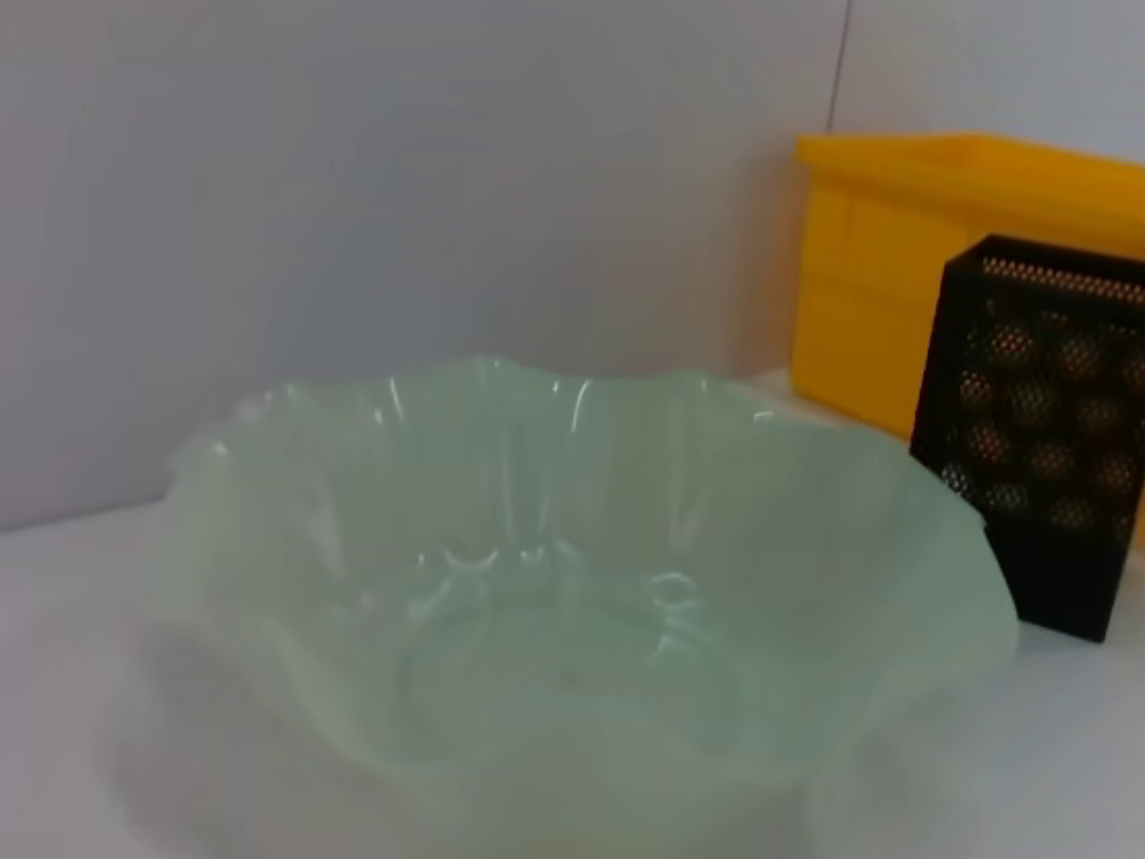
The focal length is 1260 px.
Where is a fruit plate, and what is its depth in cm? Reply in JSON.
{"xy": [251, 489], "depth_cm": 34.3}
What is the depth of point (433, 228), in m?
0.462
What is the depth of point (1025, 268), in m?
0.450
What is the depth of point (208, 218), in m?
0.403
